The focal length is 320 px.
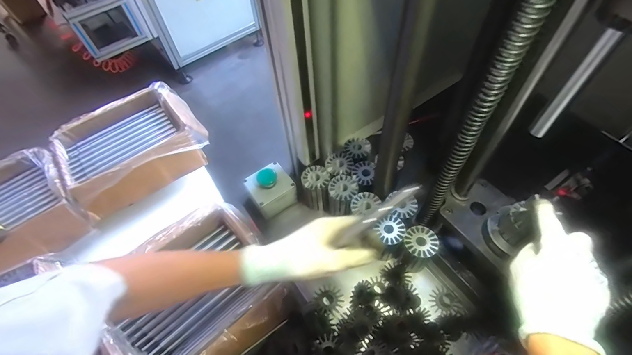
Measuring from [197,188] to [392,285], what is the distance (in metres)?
0.554

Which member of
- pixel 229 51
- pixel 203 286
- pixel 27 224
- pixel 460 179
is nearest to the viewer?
pixel 203 286

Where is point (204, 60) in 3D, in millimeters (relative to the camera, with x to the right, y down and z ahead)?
(-826, -868, 2376)

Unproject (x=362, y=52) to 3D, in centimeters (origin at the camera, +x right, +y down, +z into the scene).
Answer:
(8.9, -23.6, 60.7)

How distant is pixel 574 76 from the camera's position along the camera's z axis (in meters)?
0.294

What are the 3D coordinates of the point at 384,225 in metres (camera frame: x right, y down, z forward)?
(0.115, 0.080, 0.540)

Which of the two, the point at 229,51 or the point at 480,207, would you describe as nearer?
the point at 480,207

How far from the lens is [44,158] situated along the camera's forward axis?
77.3 centimetres

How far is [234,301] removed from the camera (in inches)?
25.54

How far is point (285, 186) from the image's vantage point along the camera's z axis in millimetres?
618

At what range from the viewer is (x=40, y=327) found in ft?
0.911

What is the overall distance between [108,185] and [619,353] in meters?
0.977

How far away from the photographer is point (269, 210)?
636 millimetres

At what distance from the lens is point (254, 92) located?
2.106 metres

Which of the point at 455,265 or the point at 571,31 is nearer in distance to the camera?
the point at 571,31

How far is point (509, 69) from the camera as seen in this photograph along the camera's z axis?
30.4 centimetres

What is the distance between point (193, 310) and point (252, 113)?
5.104 feet

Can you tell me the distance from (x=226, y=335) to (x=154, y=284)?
0.662 feet

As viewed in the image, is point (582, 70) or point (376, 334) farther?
point (376, 334)

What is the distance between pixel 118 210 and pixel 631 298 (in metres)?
0.906

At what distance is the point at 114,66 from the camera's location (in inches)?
95.92

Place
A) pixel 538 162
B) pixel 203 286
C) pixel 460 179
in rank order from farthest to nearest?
pixel 538 162, pixel 460 179, pixel 203 286

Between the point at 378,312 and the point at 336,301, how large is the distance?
0.070m
